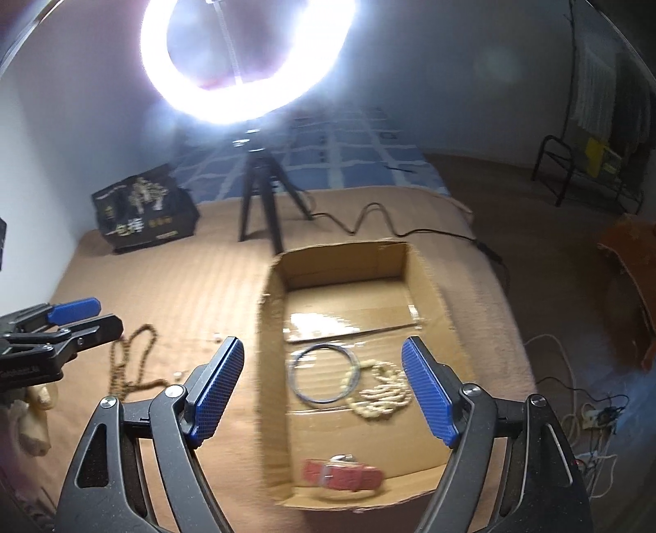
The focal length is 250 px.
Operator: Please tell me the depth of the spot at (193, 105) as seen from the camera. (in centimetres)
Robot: 23.1 cm
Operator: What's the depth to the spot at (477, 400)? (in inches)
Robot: 2.5 in
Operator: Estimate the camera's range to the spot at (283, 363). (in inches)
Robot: 9.9 in
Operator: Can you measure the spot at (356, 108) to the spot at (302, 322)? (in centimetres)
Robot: 127.1 cm
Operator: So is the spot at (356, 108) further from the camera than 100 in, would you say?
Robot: Nope
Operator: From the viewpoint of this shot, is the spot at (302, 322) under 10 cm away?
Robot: Nope
